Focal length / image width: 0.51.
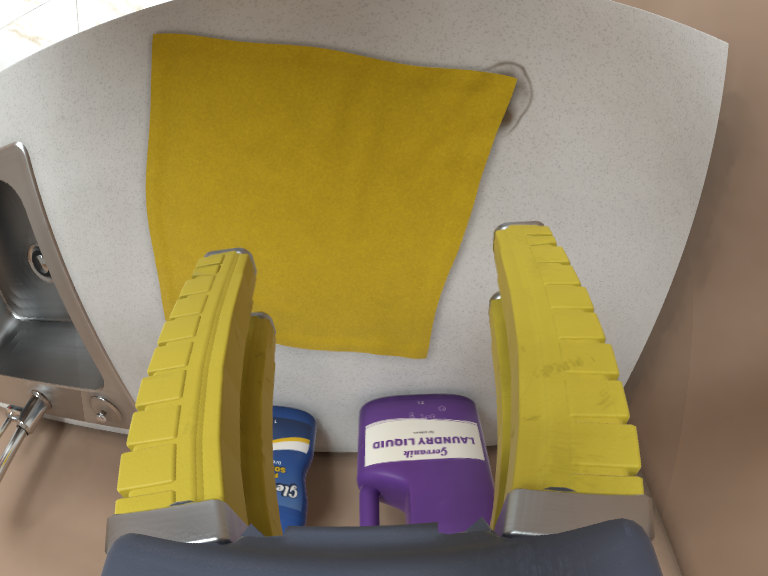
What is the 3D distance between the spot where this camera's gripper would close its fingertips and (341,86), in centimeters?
22.6

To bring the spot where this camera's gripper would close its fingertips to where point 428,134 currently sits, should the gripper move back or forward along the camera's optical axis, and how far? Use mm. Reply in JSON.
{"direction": "forward", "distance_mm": 175}

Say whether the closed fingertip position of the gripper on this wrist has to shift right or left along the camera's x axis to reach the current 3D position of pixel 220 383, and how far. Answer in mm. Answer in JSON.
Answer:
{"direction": "left", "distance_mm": 34}

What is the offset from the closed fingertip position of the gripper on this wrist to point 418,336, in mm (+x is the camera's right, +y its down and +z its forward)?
(42, 55, 301)

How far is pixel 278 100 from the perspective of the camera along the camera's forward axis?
0.30 meters

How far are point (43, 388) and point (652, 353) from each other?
1066 mm

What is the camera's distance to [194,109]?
0.30 meters

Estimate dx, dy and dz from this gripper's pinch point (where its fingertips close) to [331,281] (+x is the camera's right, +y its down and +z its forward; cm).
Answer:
(-5.1, -0.7, 25.8)

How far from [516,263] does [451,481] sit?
1.184 ft

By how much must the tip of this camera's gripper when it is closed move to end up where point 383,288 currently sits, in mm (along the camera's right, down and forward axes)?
(2, 0, 264)

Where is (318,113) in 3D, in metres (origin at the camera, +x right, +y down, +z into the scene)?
(-0.056, -0.148, 0.310)

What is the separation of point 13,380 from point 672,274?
1129mm

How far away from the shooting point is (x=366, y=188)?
349 millimetres

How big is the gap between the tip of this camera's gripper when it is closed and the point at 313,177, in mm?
228

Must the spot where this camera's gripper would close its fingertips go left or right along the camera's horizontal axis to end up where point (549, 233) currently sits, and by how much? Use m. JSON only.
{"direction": "right", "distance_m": 0.059}

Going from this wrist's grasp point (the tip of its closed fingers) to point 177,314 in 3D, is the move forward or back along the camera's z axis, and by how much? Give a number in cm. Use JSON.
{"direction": "back", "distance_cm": 4.2}

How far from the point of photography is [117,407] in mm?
539

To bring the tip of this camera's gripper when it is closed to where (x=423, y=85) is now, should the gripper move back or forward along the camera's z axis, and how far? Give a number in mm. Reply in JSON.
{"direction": "forward", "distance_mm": 150}

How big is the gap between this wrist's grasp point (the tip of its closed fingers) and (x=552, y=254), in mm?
65

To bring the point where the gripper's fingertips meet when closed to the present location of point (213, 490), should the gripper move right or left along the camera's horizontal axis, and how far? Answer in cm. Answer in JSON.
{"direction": "left", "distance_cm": 2.8}
